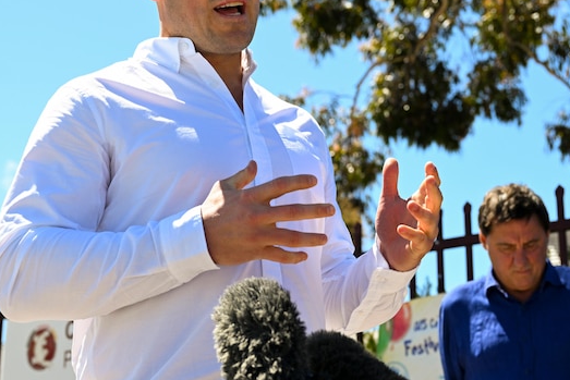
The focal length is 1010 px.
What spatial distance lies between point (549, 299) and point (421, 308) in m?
1.44

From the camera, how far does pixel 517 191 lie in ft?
15.6

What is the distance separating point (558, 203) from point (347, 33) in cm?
949

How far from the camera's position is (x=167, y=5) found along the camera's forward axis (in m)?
2.45

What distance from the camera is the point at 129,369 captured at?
201cm

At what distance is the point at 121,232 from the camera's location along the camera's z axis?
78.8 inches

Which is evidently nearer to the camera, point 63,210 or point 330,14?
point 63,210

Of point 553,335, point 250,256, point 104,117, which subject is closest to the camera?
point 250,256

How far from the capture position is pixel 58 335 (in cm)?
695

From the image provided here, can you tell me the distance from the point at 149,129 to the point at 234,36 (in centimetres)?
36

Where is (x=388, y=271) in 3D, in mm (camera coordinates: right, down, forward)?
(222, 176, 2199)

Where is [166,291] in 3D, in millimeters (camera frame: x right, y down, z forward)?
(-235, 201, 1997)

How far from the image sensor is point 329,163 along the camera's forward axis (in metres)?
2.56

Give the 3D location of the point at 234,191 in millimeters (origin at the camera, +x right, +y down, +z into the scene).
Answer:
(-89, 2, 1798)

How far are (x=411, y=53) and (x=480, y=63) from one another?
1191 millimetres

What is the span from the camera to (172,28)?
8.02ft

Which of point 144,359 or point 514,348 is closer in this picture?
point 144,359

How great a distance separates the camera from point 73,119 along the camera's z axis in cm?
215

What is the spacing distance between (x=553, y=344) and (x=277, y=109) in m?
2.40

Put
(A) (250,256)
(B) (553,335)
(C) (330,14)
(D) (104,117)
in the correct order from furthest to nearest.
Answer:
1. (C) (330,14)
2. (B) (553,335)
3. (D) (104,117)
4. (A) (250,256)

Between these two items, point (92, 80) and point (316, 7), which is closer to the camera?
point (92, 80)

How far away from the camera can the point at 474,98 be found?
14966 mm

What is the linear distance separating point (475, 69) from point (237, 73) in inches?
517
